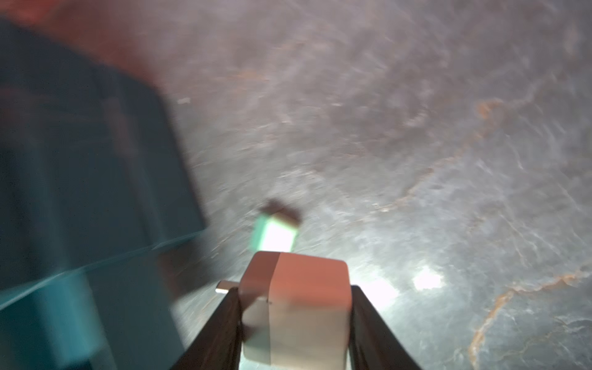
what is distance of the spot at (298, 101) to the camera
A) 11.4 centimeters B) 24.3 centimeters
Answer:
B)
The spot at (69, 68) and the spot at (280, 28): how much farther off is the second one?
A) 9.6 centimeters B) 4.2 centimeters C) 2.7 centimeters D) 6.3 centimeters
Answer:
D)
how much further is the spot at (142, 51) than the spot at (73, 192) from the cam
A) 23.4 centimeters B) 34.9 centimeters C) 15.7 centimeters
Answer:
C)
Estimate the distance from the camera to the spot at (188, 96).
A) 28.7 centimeters B) 54.1 centimeters C) 102.3 centimeters
Answer:
A)
From the camera, how far is the spot at (171, 171)?
A) 25.3 centimeters B) 13.4 centimeters
Answer:
A)
